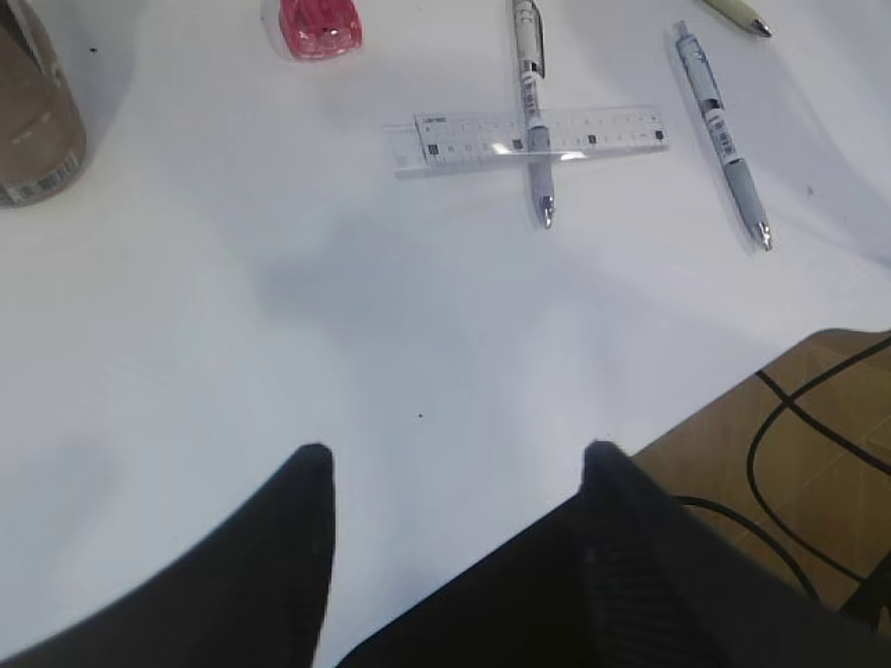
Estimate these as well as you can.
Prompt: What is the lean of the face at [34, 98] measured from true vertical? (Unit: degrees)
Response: 4

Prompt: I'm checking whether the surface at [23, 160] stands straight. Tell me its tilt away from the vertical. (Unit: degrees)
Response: 0

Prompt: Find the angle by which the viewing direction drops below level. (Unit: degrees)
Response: 69

